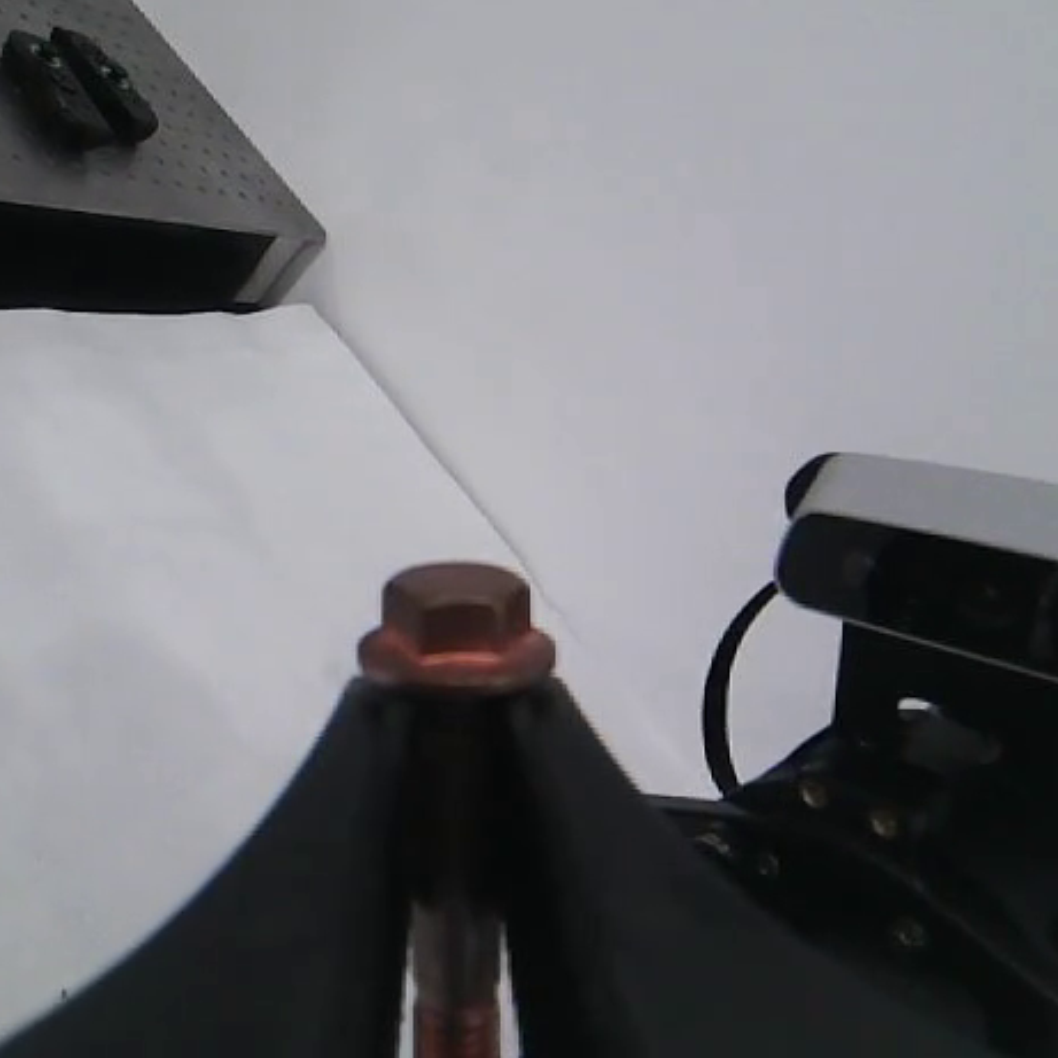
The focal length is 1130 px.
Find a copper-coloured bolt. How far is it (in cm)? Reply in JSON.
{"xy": [455, 632], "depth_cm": 10.5}
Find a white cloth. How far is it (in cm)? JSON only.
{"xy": [129, 531], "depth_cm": 60.6}
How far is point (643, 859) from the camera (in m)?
0.081
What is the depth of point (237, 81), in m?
0.944
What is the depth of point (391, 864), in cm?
9.1
